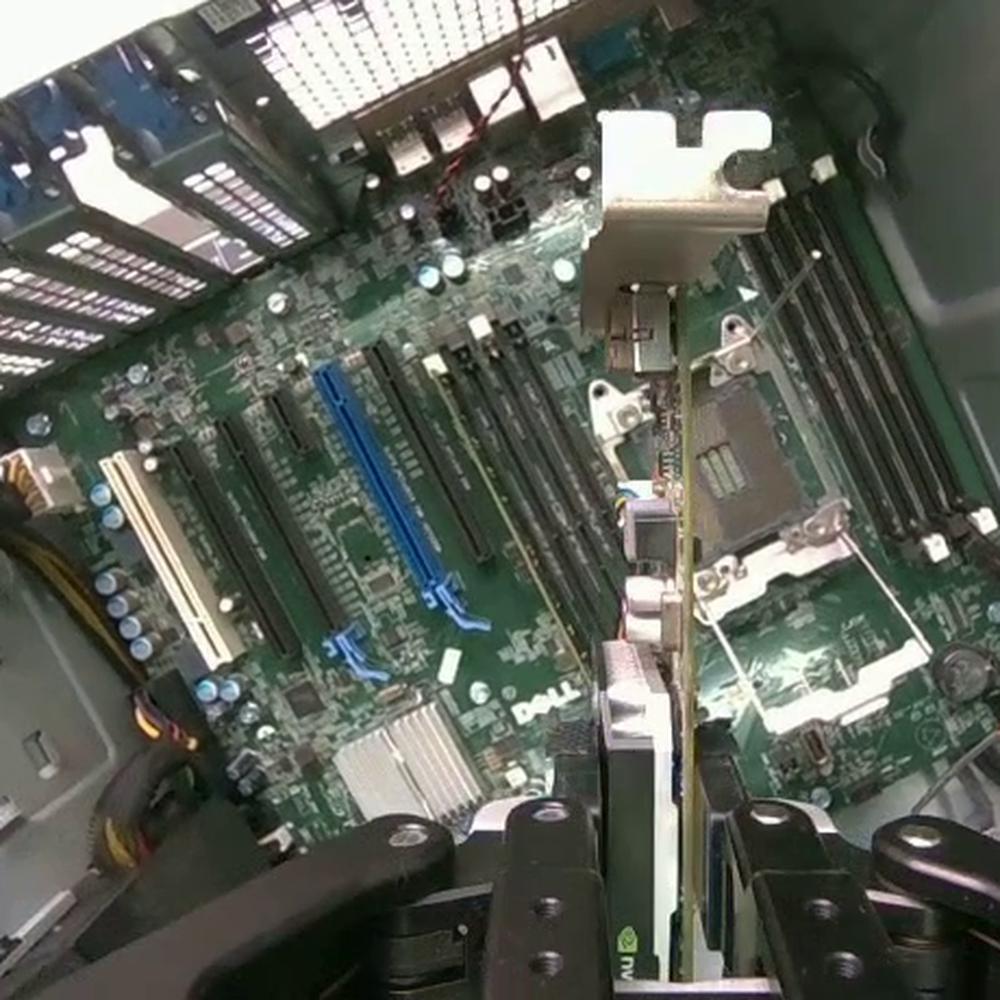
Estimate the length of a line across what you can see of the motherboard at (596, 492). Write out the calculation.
Physical size ≈ 31.2 cm
Edges: (202, 708), (912, 320)
Size in the image = √((912 − 202)² + (708 − 320)²) = 809 px
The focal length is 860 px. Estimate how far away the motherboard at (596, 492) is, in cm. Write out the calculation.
Distance from the camera = focal length × physical size ÷ size in the image = 860 × 31.2 ÷ 809 = 33.2 cm
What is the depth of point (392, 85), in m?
0.276
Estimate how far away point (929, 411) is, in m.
0.331
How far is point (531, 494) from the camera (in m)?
0.324
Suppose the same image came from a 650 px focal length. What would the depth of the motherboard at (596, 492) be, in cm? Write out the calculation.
Distance from the camera = focal length × physical size ÷ size in the image = 650 × 31.2 ÷ 809 = 25.1 cm
